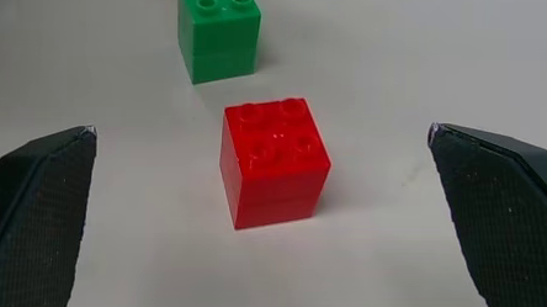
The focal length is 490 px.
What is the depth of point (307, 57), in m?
0.235
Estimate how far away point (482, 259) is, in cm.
8.4
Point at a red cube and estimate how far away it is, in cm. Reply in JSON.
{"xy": [274, 162], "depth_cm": 15.0}
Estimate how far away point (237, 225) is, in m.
0.169
